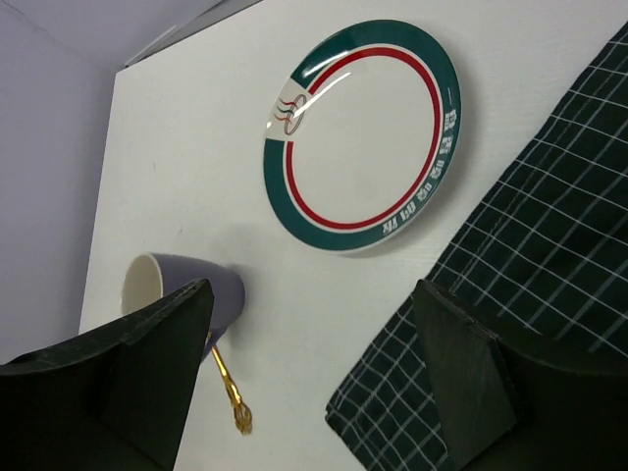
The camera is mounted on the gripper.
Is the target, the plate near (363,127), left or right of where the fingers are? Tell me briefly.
I'd say right.
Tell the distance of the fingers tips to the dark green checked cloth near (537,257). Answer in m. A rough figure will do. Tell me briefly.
The gap is 0.16 meters.
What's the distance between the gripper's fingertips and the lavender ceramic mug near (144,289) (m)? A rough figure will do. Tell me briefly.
0.29 meters from the fingertips.
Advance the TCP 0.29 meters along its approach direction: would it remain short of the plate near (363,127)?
no
